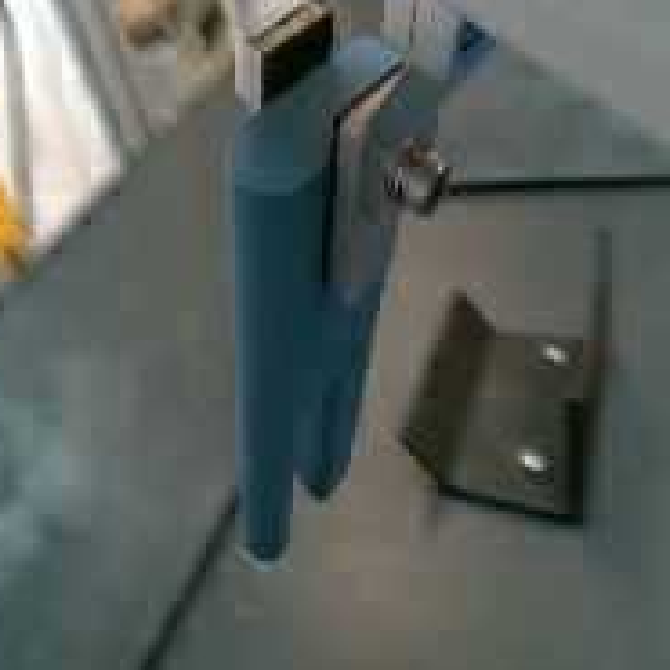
Operator: I want to know how far the spot at pixel x=501, y=208 is from the camera.
Robot: 56 centimeters, roughly.
Operator: How far does the camera sit from the spot at pixel x=414, y=458?
Robot: Maybe 40 centimeters.
Operator: Find the distance between the spot at pixel x=153, y=429 and the camera.
Robot: 40 centimeters from the camera.
